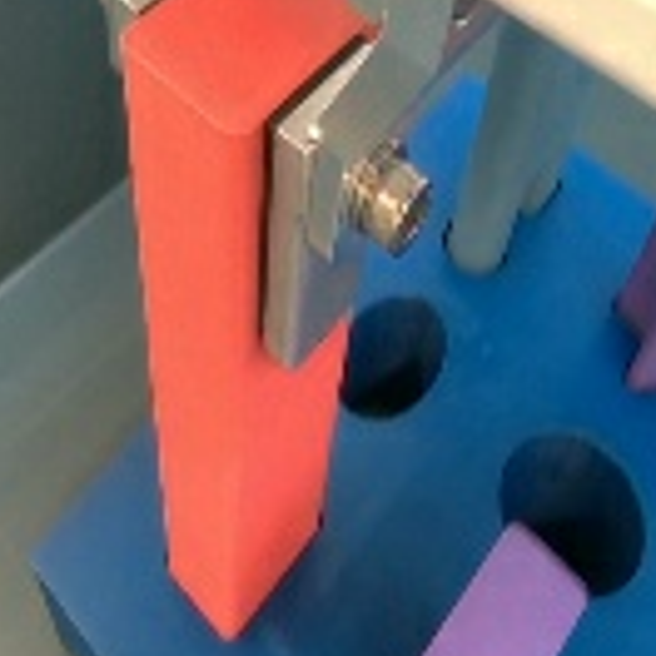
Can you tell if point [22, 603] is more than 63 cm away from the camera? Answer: No
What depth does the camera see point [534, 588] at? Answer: 17.7 cm, roughly.
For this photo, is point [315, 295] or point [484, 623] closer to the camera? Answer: It looks like point [315, 295] is nearer.
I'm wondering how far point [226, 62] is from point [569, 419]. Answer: It comes to 18.0 cm.
